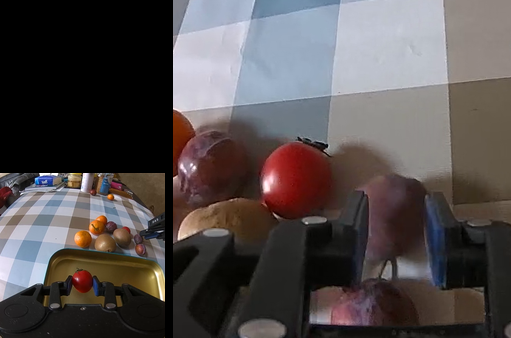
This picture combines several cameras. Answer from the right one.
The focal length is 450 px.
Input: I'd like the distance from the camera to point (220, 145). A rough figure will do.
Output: About 23 centimeters
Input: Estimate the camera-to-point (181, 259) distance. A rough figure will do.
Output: About 9 centimeters
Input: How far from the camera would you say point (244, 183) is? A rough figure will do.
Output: About 24 centimeters
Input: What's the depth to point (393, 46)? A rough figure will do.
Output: About 24 centimeters
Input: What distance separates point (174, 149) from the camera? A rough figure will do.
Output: About 24 centimeters
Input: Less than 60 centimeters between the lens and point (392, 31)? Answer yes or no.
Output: Yes
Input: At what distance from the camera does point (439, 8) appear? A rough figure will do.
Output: About 24 centimeters
